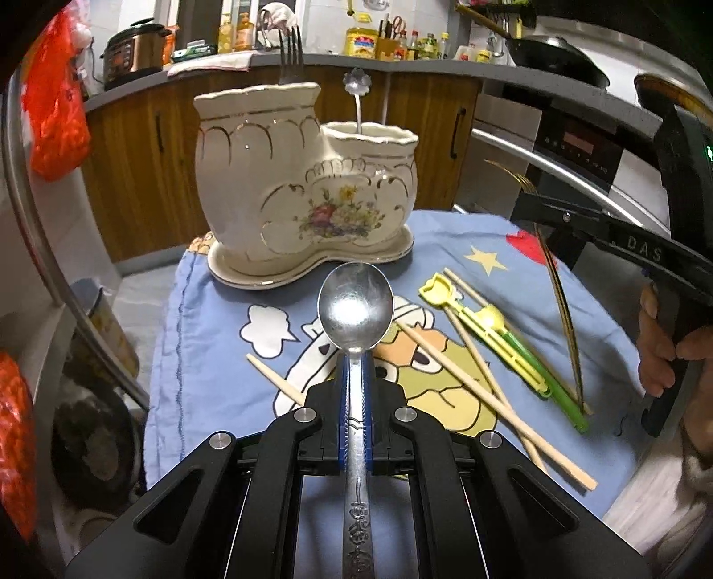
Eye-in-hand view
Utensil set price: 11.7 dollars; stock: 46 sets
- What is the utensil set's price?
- The utensil set costs 11.7 dollars.
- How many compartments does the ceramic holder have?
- Two compartments.
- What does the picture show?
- A gripper holds a spoon over a cartoon-print cloth with chopsticks and a ceramic utensil holder on it, in a kitchen, while a second gripper holds a gold-colored utensil at the right.
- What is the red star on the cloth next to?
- The star on the cloth is yellow, not red, and it is next to a red patch.
- Determine whether the cloth located at (209,321) or the point at (478,200) is closer to the camera.
- The cloth located at (209,321).
- Which is the more distant of the flower-top spoon located at (356,84) and the point at (465,152)?
- The point at (465,152).
